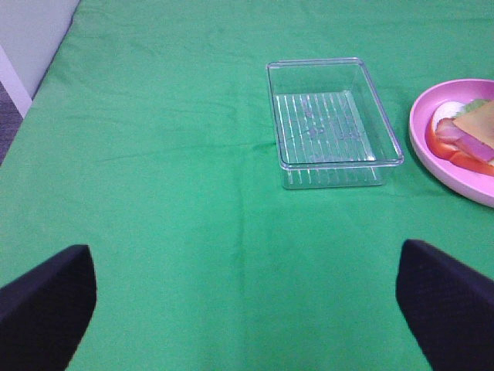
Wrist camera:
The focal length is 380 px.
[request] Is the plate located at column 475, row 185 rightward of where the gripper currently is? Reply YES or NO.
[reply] YES
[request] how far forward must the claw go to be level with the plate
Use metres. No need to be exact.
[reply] 0.30 m
